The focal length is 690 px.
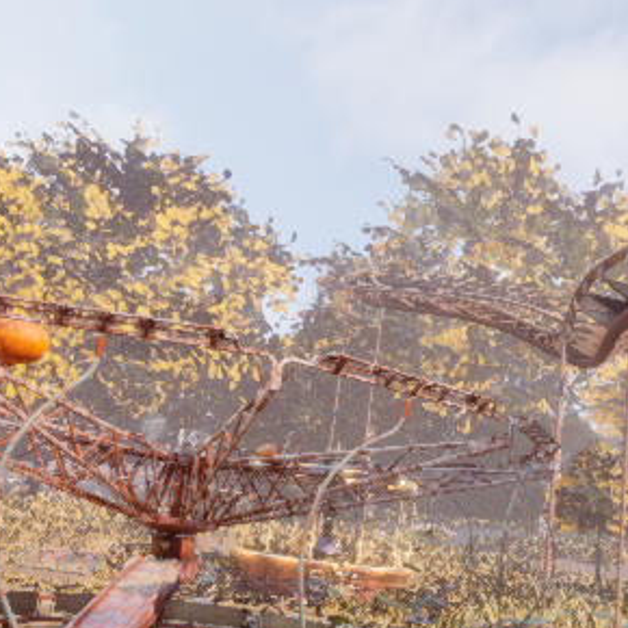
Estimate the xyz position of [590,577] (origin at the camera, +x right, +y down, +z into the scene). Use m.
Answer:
(16.22, 15.44, 37.45)

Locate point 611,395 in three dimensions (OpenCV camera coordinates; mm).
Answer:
(25807, 7124, 56806)

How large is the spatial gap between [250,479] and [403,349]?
58.1 m

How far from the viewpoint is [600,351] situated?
61.5ft

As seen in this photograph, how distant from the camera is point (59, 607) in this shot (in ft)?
38.0

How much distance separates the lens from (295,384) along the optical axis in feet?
253

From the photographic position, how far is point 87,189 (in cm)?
5425

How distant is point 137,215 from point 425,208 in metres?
28.4

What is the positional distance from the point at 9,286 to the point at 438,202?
4382 centimetres

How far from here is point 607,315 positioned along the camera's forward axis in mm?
17539

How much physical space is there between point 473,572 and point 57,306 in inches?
1280

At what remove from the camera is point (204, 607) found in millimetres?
12105

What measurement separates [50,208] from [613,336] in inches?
1829

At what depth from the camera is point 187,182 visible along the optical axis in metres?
59.4

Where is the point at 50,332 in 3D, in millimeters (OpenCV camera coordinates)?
(-14979, 1410, 42357)

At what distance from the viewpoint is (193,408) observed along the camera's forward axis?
80753mm

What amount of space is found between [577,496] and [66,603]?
29197 mm

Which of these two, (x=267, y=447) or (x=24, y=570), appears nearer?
(x=267, y=447)

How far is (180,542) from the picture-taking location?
9189 millimetres
